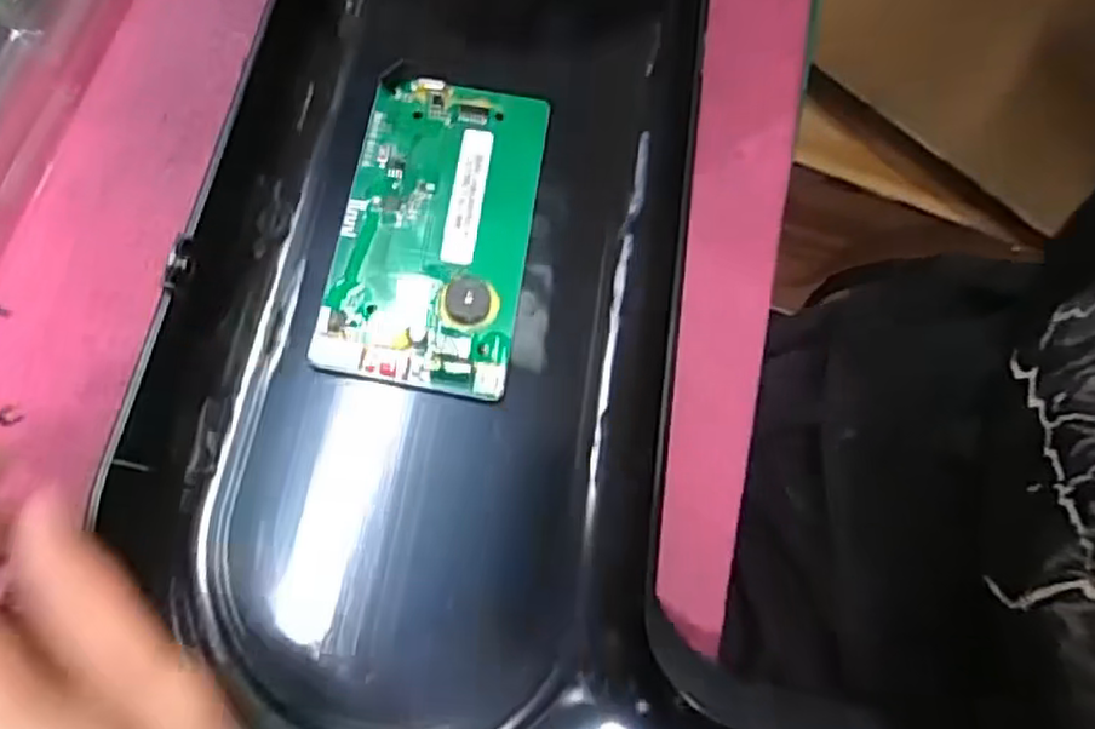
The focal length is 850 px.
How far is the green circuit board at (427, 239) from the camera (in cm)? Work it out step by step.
Opposite edges: (462, 86), (402, 389)
Physical size ≈ 10.1 cm
Size in the image = √((462 − 402)² + (389 − 86)²) = 309 px
Depth = focal length × physical size / size in the image = 850 × 10.1 / 309 = 27.8 cm
